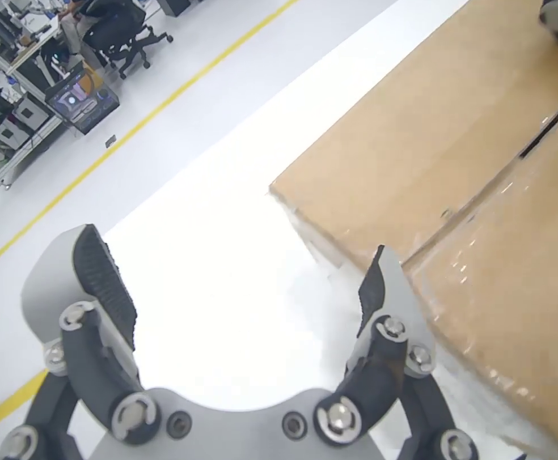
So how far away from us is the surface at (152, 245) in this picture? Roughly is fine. Close to 479 millimeters.
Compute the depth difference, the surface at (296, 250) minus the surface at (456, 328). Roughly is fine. Close to 239 millimeters.
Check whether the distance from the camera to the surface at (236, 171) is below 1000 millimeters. Yep.
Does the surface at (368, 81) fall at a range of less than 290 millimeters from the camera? Nope.
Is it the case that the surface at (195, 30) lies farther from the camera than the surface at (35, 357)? Yep.
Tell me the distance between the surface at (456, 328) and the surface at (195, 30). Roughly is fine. They're about 3233 millimeters apart.
